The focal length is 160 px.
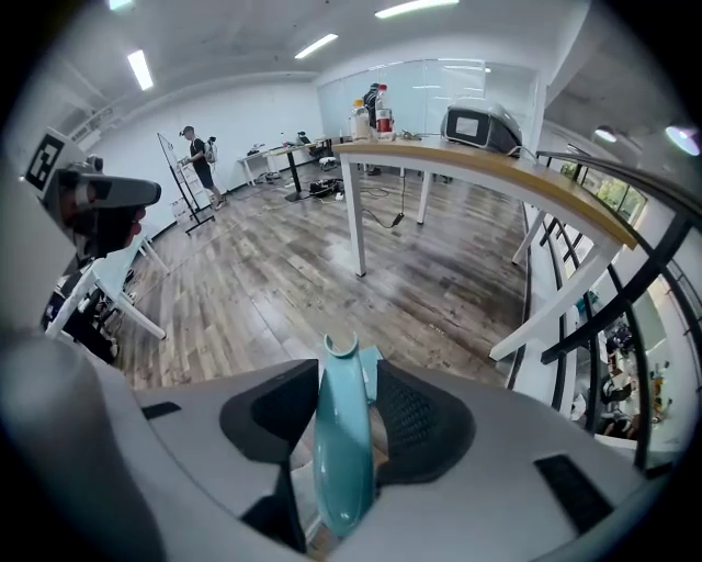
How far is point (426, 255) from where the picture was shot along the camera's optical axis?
1224mm

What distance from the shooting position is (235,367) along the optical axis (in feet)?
2.472

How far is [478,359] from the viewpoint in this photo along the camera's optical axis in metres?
0.675

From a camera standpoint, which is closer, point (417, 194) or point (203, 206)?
point (417, 194)

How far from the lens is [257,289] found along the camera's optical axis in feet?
3.768

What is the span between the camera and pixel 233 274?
129.6cm

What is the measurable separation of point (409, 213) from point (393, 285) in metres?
1.096

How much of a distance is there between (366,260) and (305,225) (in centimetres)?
91.2

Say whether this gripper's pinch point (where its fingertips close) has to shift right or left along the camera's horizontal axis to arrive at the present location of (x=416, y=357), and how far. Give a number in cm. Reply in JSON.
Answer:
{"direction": "right", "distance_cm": 32.9}

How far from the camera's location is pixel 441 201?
1.931 metres

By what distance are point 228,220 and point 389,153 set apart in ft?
9.365

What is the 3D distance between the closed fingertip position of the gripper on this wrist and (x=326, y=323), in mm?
840

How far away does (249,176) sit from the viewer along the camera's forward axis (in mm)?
3653

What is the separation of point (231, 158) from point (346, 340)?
525.6 centimetres

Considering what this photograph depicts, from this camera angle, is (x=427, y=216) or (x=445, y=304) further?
(x=427, y=216)

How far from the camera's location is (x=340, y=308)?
3.181 ft

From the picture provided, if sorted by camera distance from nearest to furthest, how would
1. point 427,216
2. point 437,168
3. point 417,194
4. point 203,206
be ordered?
point 437,168 < point 427,216 < point 417,194 < point 203,206

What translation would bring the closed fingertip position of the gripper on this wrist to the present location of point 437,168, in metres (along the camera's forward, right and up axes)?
(0.295, 0.261, 0.379)

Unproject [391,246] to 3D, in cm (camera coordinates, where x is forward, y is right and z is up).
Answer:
(133.5, 33.6, 27.4)

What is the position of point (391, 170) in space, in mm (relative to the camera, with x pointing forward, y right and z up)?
(3237, 898, 2408)

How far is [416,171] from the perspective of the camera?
3.129 metres

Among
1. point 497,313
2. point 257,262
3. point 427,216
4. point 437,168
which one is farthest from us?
point 427,216

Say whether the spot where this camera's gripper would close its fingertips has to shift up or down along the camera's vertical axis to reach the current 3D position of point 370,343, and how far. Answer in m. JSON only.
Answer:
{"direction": "down", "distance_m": 0.271}

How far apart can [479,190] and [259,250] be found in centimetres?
352.5

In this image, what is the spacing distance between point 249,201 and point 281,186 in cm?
80.5

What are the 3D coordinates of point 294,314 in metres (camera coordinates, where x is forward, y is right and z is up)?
(0.971, -0.340, -0.212)
